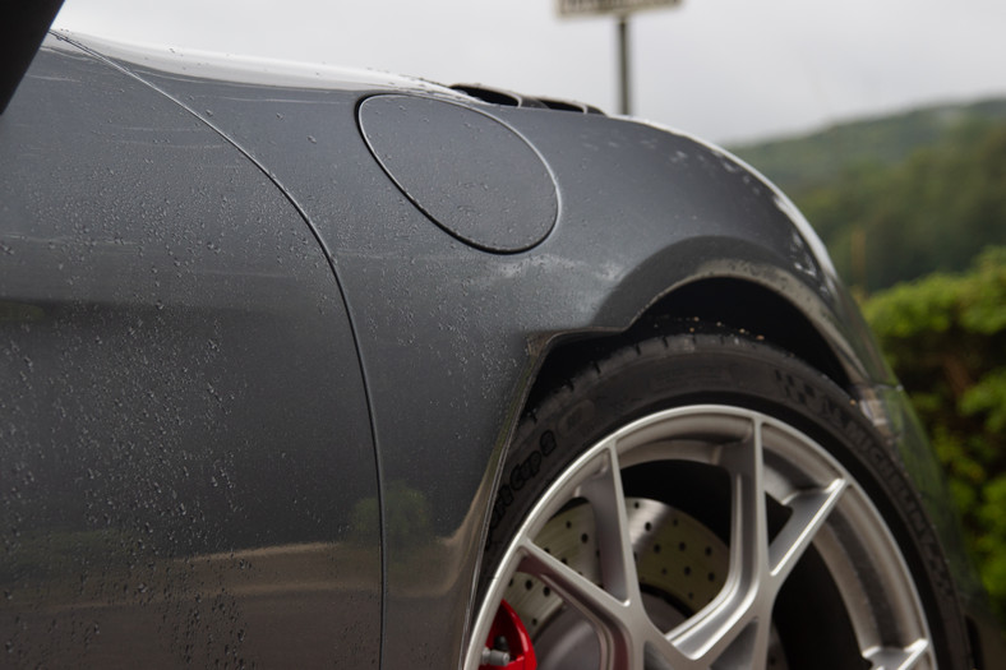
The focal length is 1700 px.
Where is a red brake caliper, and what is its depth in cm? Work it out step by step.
Location: (508, 643)
Opposite edges: (503, 600), (511, 669)
Size in pixels = sqrt((511 - 503)**2 + (669 - 600)**2) = 69 px
Actual size ~ 6.7 cm
Distance = focal length * actual size / size in pixels = 1700 * 6.7 / 69 = 165.1 cm
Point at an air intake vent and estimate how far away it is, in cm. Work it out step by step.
Location: (522, 100)
Opposite edges: (451, 87), (603, 112)
Size in pixels = sqrt((603 - 451)**2 + (112 - 87)**2) = 154 px
Actual size ~ 16.4 cm
Distance = focal length * actual size / size in pixels = 1700 * 16.4 / 154 = 181.0 cm
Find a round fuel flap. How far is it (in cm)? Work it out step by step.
Location: (464, 171)
Opposite edges: (364, 102), (550, 230)
Size in pixels = sqrt((550 - 364)**2 + (230 - 102)**2) = 226 px
Actual size ~ 21.6 cm
Distance = focal length * actual size / size in pixels = 1700 * 21.6 / 226 = 162.5 cm
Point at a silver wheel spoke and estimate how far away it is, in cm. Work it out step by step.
Location: (743, 564)
Opposite edges: (715, 659), (758, 421)
Size in pixels = sqrt((758 - 715)**2 + (659 - 421)**2) = 242 px
Actual size ~ 25.0 cm
Distance = focal length * actual size / size in pixels = 1700 * 25.0 / 242 = 175.6 cm
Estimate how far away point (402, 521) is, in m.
1.488
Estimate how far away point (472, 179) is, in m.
1.618
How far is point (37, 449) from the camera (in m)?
1.328
